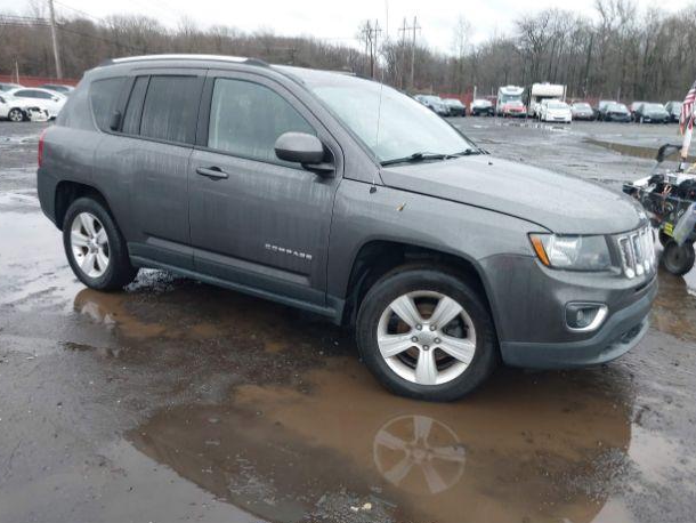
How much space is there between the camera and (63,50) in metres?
67.4

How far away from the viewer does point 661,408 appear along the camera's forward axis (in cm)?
357

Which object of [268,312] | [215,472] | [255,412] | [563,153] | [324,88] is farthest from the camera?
[563,153]

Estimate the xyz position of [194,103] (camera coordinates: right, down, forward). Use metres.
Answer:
(-1.11, -1.15, 4.39)

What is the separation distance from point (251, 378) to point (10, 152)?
15031 millimetres

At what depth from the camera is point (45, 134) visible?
17.2 feet

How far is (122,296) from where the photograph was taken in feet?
16.9

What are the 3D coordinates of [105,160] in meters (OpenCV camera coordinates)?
(-1.90, -0.79, 4.73)

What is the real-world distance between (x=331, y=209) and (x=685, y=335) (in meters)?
3.07

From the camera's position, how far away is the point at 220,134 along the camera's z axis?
423 centimetres

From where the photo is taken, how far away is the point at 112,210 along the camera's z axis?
4.77 metres

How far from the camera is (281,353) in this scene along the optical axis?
4.17 metres

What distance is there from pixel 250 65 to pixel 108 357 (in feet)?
7.27

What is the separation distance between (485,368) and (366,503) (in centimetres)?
109

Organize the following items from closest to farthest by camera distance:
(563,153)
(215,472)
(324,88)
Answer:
(215,472) → (324,88) → (563,153)

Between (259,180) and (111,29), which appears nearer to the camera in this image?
(259,180)

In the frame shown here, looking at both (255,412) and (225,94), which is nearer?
(255,412)

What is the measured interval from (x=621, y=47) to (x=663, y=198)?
8158 centimetres

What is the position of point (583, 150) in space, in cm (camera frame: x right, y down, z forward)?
(833, -393, 2135)

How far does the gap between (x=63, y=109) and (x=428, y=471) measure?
432cm

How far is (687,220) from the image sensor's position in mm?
5948

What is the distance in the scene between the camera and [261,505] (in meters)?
2.65
